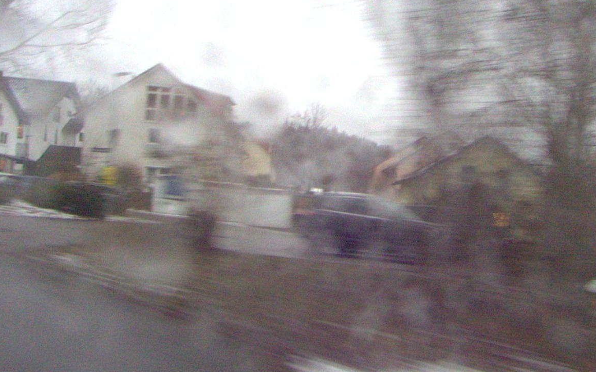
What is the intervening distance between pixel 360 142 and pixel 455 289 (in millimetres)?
3239

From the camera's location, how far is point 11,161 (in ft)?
187

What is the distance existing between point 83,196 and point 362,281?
512 inches

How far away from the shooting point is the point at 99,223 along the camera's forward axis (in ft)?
57.7

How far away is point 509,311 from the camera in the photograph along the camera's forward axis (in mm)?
8201

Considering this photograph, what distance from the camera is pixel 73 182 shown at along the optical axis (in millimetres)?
19590

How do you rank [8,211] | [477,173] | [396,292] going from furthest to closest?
[8,211]
[477,173]
[396,292]

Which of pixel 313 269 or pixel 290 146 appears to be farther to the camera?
pixel 290 146

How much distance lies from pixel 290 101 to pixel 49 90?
73.7 meters

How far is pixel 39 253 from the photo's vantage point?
8.77 meters

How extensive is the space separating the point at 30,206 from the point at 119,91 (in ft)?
79.6

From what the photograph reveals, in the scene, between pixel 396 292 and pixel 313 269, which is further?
pixel 313 269

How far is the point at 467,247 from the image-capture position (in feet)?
27.1

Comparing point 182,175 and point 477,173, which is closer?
point 477,173

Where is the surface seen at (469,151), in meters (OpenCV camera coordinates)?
(2.81, -0.54, 8.17)

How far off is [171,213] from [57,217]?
745cm

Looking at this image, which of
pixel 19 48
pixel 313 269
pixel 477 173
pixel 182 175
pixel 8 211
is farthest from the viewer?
pixel 19 48

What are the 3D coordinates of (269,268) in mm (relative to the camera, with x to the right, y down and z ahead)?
(-452, 1304, 8264)

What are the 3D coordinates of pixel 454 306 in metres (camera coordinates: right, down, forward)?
(2.02, 1.49, 6.40)

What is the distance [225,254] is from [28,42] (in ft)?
64.3

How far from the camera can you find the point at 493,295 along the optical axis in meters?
8.69

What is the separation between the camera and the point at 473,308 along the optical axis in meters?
6.87

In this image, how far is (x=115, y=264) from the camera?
7956 mm
